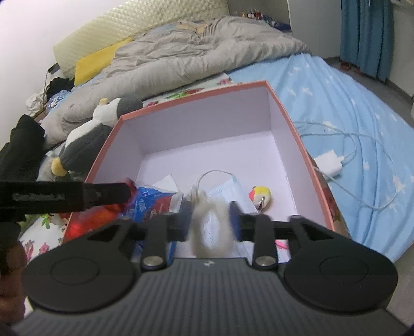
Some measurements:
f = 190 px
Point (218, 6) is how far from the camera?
143.1 cm.
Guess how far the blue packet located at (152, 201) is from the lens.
27.4 cm.
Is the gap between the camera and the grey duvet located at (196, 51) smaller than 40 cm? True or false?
False.
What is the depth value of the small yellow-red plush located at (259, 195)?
27.3 cm.
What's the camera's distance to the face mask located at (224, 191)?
30.7 cm.
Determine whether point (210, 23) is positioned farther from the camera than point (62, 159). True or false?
True.
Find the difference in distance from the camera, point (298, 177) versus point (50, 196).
14.8 cm.
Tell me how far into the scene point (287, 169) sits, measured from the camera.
29.8 cm.
